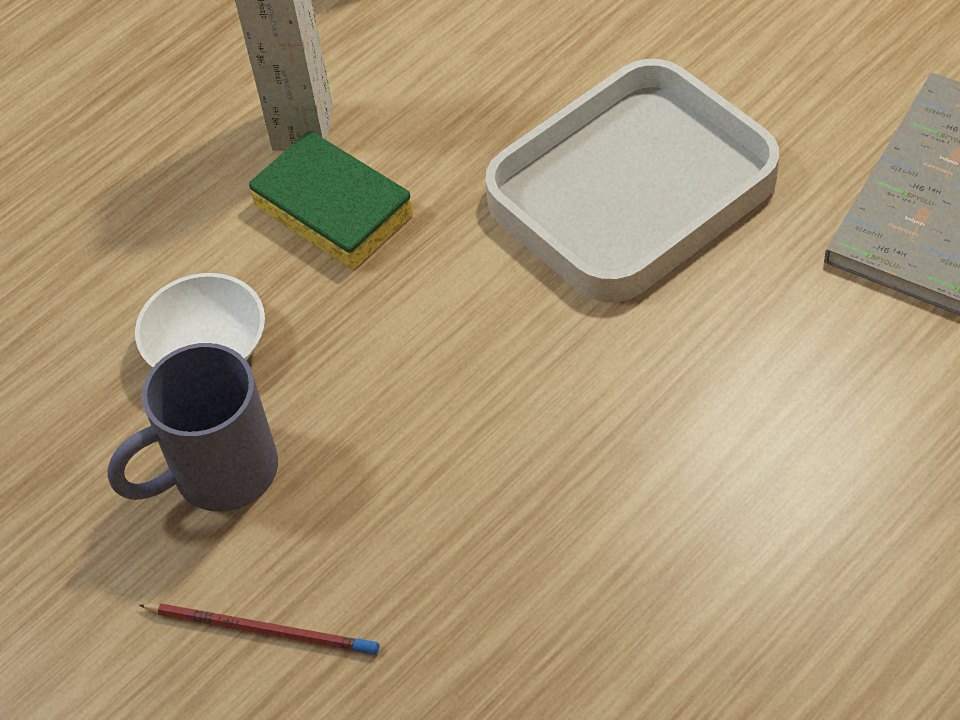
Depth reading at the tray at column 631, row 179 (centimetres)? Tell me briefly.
That's 119.7 cm.

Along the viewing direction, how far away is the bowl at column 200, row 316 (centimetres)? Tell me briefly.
Close to 115.2 cm.

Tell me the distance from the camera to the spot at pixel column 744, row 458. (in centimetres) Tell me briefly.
About 106.5 cm.

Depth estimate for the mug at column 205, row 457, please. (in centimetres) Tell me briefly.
Close to 101.8 cm.

